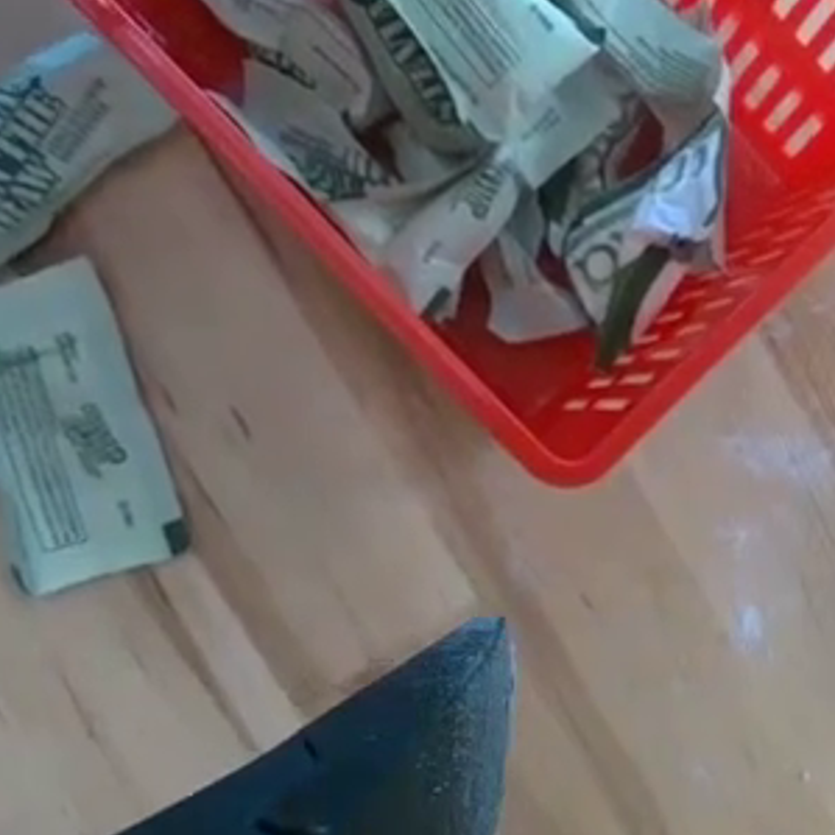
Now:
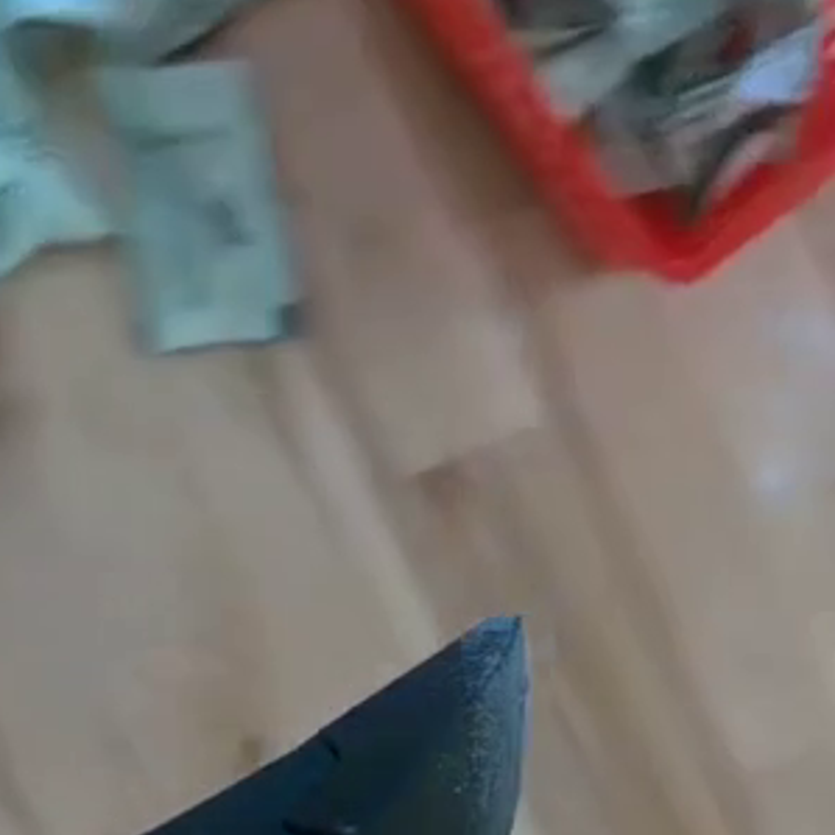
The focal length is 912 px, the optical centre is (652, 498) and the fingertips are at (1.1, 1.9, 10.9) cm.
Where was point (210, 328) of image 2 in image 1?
[91, 561]
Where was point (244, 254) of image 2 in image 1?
[114, 476]
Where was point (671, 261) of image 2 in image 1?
[566, 464]
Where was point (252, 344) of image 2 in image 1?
[141, 569]
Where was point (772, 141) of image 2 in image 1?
[686, 271]
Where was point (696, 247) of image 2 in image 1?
[594, 441]
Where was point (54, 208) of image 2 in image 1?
out of view
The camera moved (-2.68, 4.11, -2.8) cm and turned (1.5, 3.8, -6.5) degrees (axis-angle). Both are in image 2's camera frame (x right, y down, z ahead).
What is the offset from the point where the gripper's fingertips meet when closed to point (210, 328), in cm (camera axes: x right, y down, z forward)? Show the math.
In image 1: (91, 561)
Lens distortion: small
Corrected for the turn = (91, 561) rotated by (-1.5, -3.8, 6.5) degrees = (-2, 518)
Disparity in x = -2 - 210 = -212 px
Pixels from centre = -2 - 652 = -654 px
Depth = (focal length · move right - pixels from centre · move ahead) / disparity = (912 · (-2.68) - (-654) · (-2.8)) / (-212) = (-2444.16 - 1831.2) / (-212) = -4275.36 / (-212) = 20.2 cm
Right of the camera = (x - centre x) · depth / focal length = (210 - 652) · 20.2 / 912 = -9.8 cm
Down from the camera = (y - centre y) · depth / focal length = (328 - 498) · 20.2 / 912 = -3.8 cm
Offset = (right, down, depth) - fingertips = (-9.8, -3.8, 20.2) - (1.1, 1.9, 10.9) = (-10.9, -5.7, 9.3) cm
Between the fingers? no
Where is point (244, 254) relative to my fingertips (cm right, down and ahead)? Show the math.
In image 1: (114, 476)
Lens distortion: small
Corrected for the turn = (114, 476) rotated by (-1.5, -3.8, 6.5) degrees = (35, 433)
Disparity in x = 35 - 244 = -209 px
Pixels from centre = 35 - 652 = -617 px
Depth = (focal length · move right - pixels from centre · move ahead) / disparity = (912 · (-2.68) - (-617) · (-2.8)) / (-209) = (-2444.16 - 1727.6) / (-209) = -4171.76 / (-209) = 20.0 cm
Right of the camera = (x - centre x) · depth / focal length = (244 - 652) · 20.0 / 912 = -8.9 cm
Down from the camera = (y - centre y) · depth / focal length = (254 - 498) · 20.0 / 912 = -5.4 cm
Offset = (right, down, depth) - fingertips = (-8.9, -5.4, 20.0) - (1.1, 1.9, 10.9) = (-10.0, -7.3, 9.1) cm
Between the fingers? no
